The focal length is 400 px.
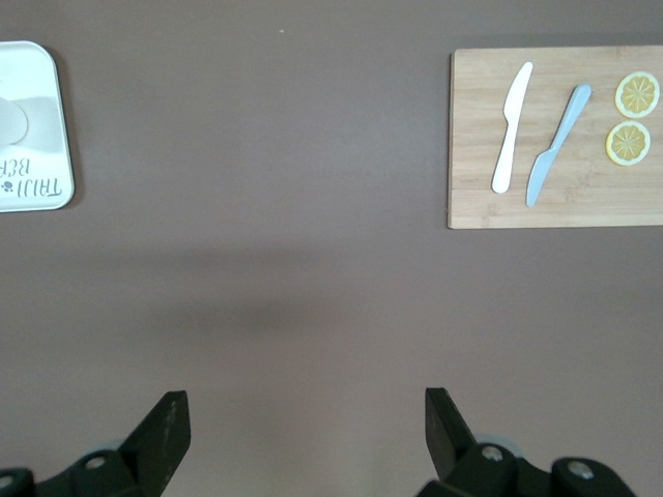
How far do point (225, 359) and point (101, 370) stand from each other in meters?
0.19

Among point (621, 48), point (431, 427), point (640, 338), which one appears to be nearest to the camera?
point (431, 427)

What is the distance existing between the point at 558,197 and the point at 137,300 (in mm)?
619

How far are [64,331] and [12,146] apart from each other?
27.1 centimetres

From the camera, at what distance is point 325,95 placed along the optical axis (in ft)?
1.78

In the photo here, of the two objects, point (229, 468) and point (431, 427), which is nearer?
point (431, 427)

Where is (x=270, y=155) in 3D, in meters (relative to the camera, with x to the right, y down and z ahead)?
(-0.087, -0.130, 0.554)

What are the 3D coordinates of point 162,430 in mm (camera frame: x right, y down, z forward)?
(-54, 56, 125)

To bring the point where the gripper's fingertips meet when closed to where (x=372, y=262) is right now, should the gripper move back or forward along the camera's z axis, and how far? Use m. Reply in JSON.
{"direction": "forward", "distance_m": 0.412}

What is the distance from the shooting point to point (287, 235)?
1.870 ft

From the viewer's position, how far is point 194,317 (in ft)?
1.93

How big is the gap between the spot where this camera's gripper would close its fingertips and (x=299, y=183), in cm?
42.5

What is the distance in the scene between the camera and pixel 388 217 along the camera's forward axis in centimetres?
56.7

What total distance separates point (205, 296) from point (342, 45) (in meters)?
0.40

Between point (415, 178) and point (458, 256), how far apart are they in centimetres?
12.7

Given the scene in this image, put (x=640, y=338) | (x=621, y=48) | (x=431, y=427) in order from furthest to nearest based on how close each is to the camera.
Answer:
(x=640, y=338) > (x=621, y=48) > (x=431, y=427)

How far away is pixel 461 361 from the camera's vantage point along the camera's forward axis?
59.9 centimetres

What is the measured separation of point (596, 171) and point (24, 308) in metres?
0.84

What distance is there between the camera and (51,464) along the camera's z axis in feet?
2.04

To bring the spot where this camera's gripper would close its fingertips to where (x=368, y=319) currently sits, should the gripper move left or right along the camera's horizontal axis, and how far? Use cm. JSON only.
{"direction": "right", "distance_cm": 6.1}

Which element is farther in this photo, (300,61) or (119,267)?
(119,267)

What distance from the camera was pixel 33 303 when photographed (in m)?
0.58

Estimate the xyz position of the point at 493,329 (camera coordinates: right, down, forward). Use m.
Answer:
(0.236, 0.118, 0.592)

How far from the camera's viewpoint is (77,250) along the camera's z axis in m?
0.57

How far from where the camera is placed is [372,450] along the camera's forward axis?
2.035 ft

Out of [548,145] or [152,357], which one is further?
[152,357]

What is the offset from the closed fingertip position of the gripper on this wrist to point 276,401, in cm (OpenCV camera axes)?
(-7.7, 17.0, 44.4)
